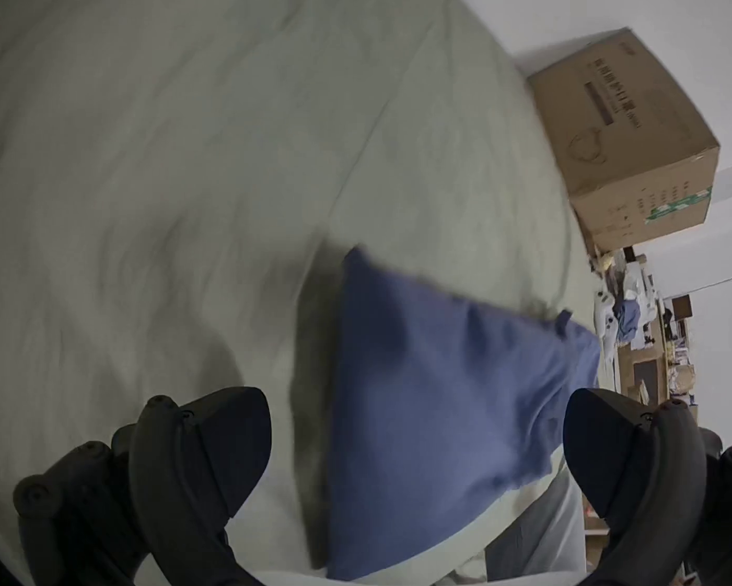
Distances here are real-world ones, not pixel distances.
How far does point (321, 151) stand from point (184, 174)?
83 millimetres

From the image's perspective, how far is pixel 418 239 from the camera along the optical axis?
0.206 metres

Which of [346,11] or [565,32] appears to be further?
[565,32]

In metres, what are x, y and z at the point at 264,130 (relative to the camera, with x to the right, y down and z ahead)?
(-0.060, -0.086, 0.143)

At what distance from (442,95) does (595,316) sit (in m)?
0.649

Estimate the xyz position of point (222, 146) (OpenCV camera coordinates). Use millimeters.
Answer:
(-75, -70, 128)

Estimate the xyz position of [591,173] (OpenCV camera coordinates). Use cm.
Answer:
(61.3, -31.9, 60.7)

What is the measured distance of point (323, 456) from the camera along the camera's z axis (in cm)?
13.5

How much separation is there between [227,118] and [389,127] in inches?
5.12

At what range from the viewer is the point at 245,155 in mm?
135

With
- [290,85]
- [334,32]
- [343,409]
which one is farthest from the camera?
[334,32]

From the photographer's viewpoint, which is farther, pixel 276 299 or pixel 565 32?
pixel 565 32

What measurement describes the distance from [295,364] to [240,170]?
0.097 m

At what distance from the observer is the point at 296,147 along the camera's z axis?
0.509 feet

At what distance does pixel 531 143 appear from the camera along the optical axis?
50.5 centimetres

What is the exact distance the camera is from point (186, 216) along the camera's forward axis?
0.376ft

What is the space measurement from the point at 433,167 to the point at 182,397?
24.1 centimetres

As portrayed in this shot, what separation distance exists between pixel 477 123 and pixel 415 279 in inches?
10.70

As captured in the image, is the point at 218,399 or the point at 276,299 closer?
the point at 218,399

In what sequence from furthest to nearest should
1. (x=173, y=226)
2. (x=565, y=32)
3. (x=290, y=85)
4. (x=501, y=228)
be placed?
1. (x=565, y=32)
2. (x=501, y=228)
3. (x=290, y=85)
4. (x=173, y=226)

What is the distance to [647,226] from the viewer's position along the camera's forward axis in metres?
0.696

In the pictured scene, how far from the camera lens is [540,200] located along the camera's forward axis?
0.438m

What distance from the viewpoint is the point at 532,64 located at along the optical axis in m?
0.760
